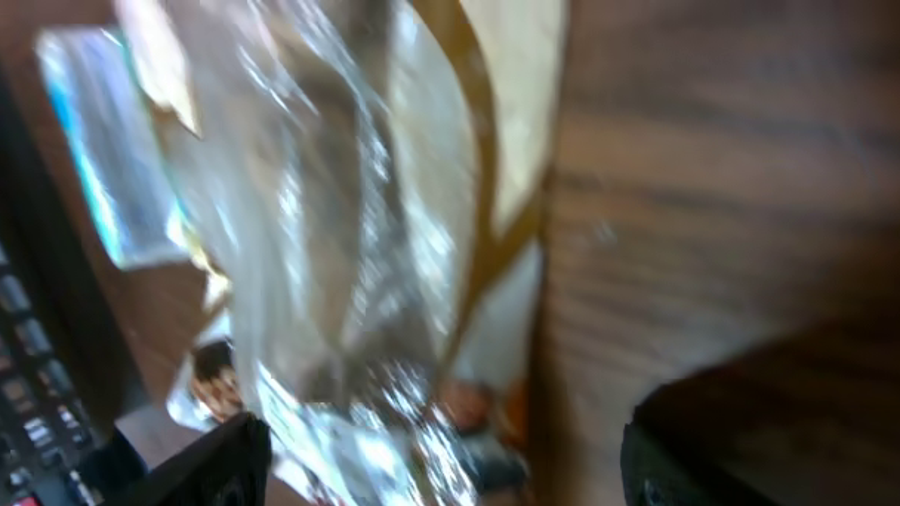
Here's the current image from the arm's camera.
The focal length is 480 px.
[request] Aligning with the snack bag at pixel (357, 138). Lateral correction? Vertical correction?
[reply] Left: 1.7 cm, up: 5.6 cm.
